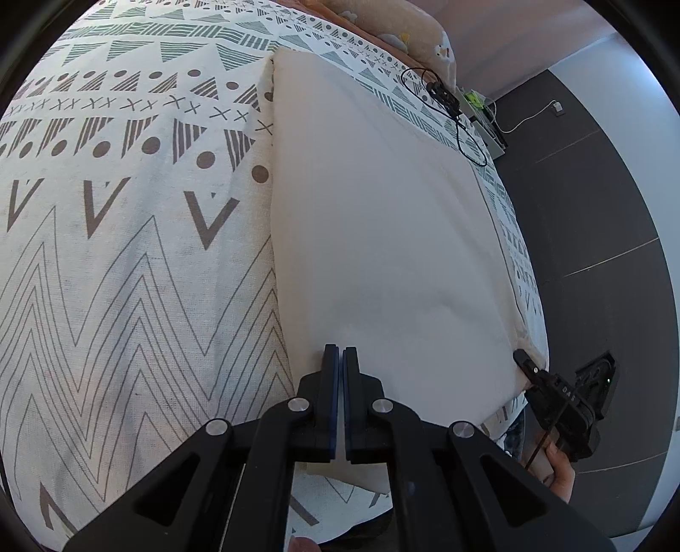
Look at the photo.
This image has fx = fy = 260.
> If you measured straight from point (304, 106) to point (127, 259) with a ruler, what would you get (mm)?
187 mm
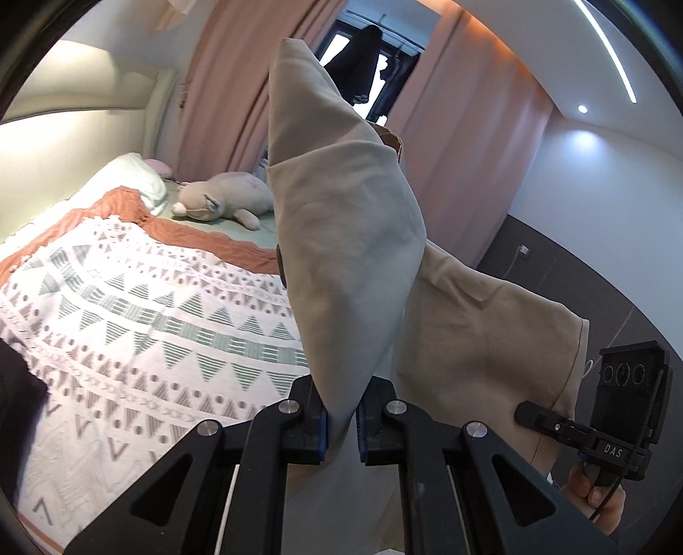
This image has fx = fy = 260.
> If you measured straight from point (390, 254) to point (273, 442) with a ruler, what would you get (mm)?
75 mm
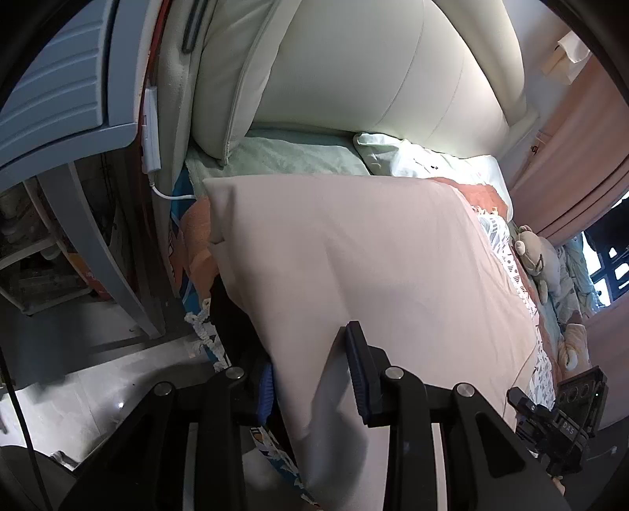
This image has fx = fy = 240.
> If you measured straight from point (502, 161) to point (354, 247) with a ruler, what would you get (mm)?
1644 mm
